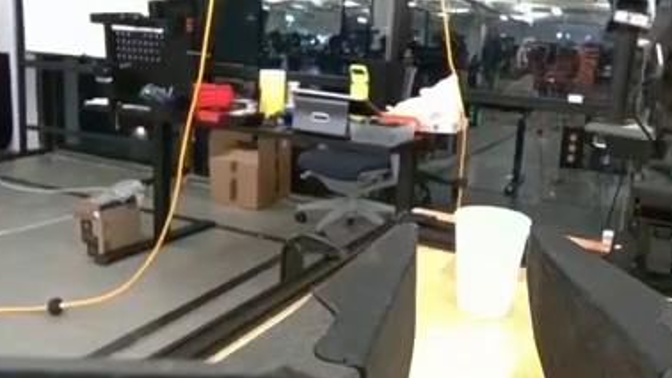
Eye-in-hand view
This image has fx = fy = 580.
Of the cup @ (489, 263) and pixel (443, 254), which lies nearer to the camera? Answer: The cup @ (489, 263).
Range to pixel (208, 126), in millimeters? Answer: About 2432 mm from the camera.
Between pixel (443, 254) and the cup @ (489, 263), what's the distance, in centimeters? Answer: 19.6 cm
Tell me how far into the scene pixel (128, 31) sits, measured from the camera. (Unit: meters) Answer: The depth is 2.539 m.
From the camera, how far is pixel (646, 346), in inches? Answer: Pixel (646, 346) sits about 2.3 in away.
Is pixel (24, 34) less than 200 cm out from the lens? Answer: No.
